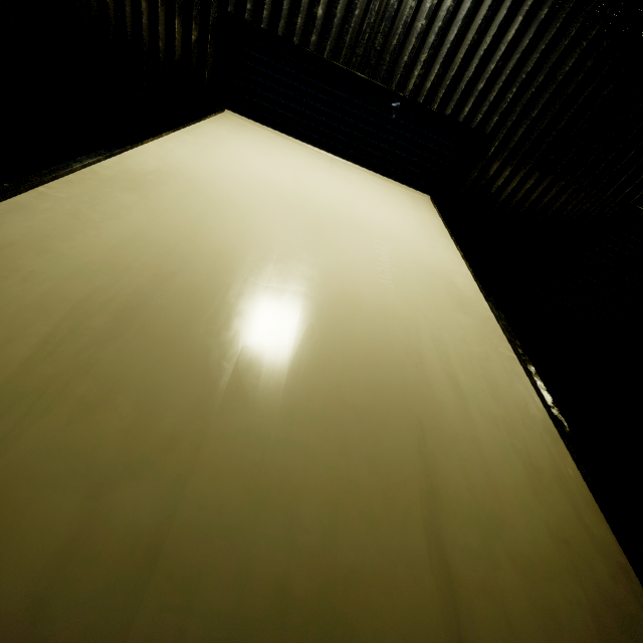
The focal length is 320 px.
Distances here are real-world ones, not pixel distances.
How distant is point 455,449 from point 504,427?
0.35m

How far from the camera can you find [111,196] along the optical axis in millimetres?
1619

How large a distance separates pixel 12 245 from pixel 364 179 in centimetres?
318

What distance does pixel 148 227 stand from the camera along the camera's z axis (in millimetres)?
1538

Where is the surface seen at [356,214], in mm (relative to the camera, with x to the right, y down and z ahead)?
(288, -889, 2672)

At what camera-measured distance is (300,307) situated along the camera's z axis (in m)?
1.50

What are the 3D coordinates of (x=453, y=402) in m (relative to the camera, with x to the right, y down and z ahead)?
(0.57, 0.35, 1.39)

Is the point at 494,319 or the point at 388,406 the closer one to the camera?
the point at 388,406

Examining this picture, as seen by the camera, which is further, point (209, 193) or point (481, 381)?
point (209, 193)

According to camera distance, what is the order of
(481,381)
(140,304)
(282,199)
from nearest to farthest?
(140,304) → (481,381) → (282,199)

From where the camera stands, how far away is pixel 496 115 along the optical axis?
137 inches

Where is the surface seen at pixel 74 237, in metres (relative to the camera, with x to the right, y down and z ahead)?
(-1.01, -0.34, 1.31)

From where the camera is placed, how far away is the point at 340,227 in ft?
7.72

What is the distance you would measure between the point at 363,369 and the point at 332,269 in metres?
0.73

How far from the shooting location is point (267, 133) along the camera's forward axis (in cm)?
358

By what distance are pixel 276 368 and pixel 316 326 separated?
0.33m

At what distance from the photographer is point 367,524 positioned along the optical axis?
0.89 m

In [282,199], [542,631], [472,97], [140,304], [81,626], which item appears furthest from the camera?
[472,97]

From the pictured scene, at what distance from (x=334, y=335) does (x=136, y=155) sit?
1.78 m

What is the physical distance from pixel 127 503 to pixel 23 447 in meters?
0.28

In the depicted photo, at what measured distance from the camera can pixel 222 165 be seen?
2434 mm

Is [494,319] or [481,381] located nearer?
[481,381]

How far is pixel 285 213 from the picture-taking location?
86.7 inches
